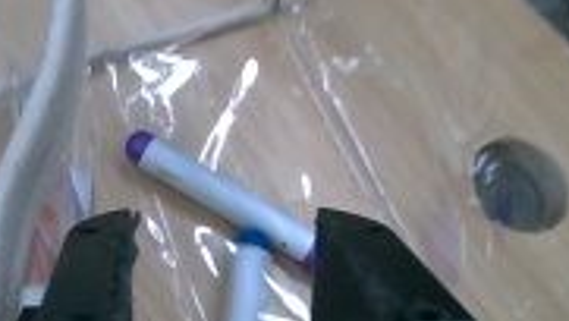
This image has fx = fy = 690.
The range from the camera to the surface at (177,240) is 0.29 m.
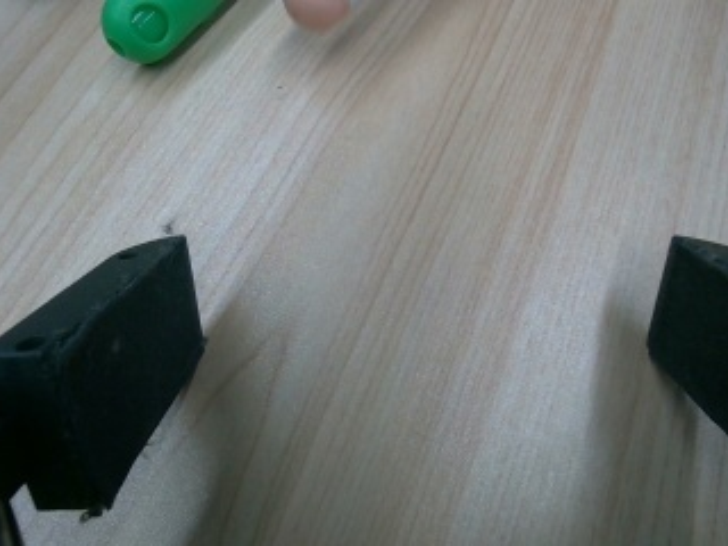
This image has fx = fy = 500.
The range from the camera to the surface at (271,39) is 0.13 m.
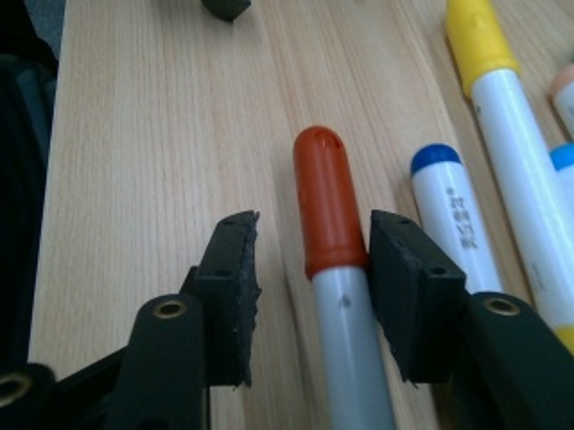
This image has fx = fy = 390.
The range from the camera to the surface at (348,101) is 0.14 m.
